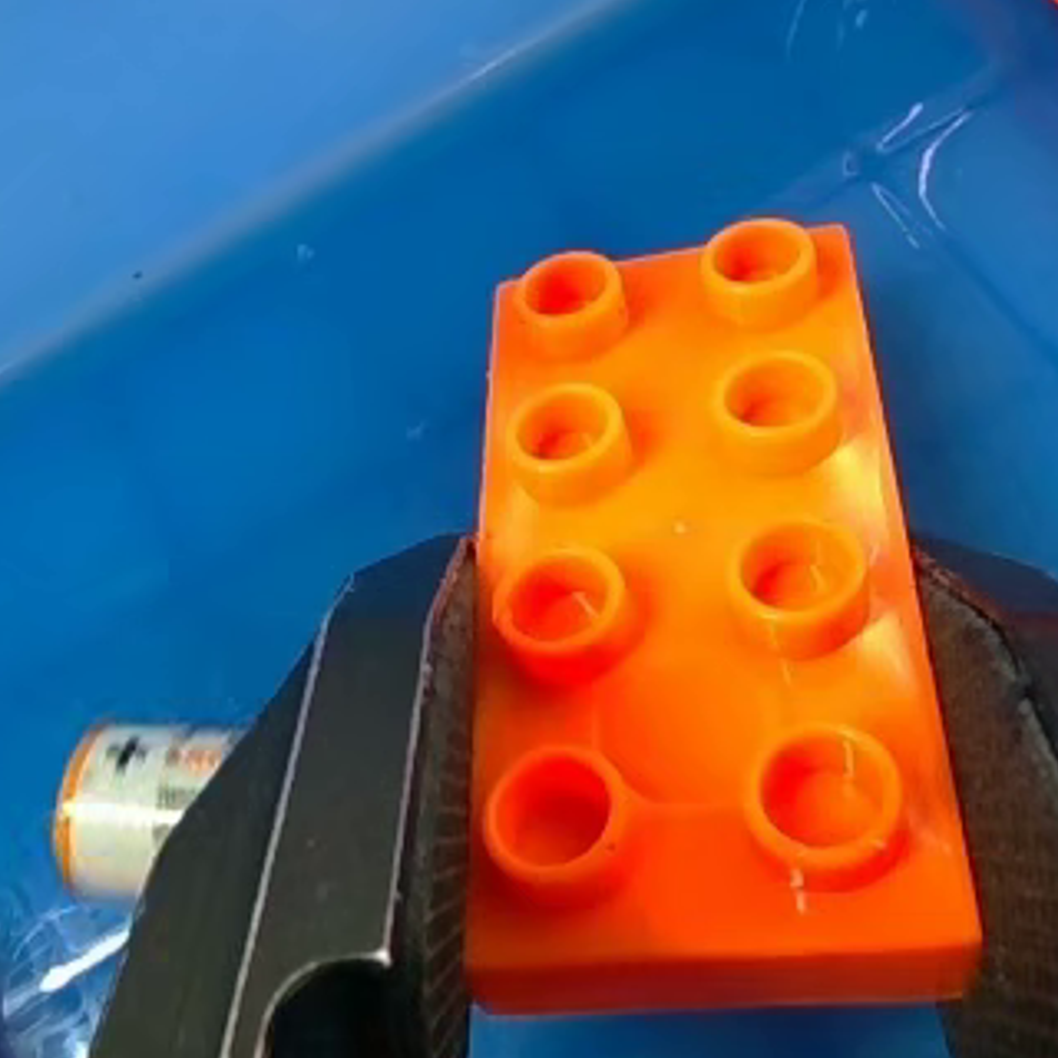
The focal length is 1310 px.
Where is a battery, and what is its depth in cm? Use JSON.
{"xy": [137, 798], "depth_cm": 10.6}
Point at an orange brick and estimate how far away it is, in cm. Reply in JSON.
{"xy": [702, 649], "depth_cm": 8.8}
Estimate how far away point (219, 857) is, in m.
0.066
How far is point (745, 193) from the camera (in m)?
0.124
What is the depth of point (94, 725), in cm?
11.8
